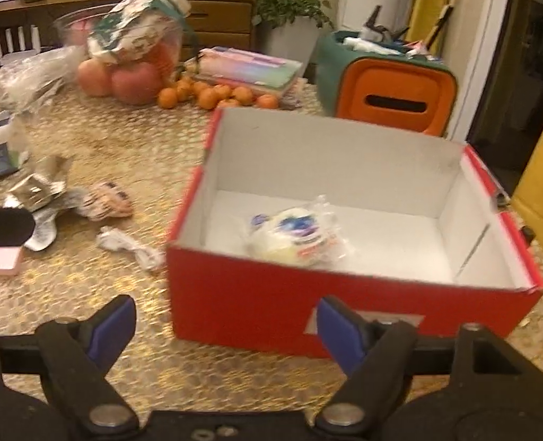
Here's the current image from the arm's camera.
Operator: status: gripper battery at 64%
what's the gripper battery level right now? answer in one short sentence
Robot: the gripper battery is at 64%.
Operator: In this picture, how far from the camera is the spot at column 159, row 89, in inches? Round it.
Robot: 24 inches.
Operator: Give the 3D distance separating the silver packet at column 35, row 192 and the patterned wrapper at column 107, row 199. (in inches) Round it.
Robot: Approximately 3 inches.
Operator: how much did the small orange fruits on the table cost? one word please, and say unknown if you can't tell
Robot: unknown
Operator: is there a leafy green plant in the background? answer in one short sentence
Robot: yes, there's a leafy green plant at the back.
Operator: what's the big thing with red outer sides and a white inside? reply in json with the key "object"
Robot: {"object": "box"}
Operator: Depth of the spot at column 6, row 10 from the viewer, in inches? Round it.
Robot: 53 inches from the camera.
Operator: The green-orange tissue box at column 386, row 89 vs the wrapped white packet at column 292, row 237, which is nearer the lens?
Robot: The wrapped white packet, it seems.
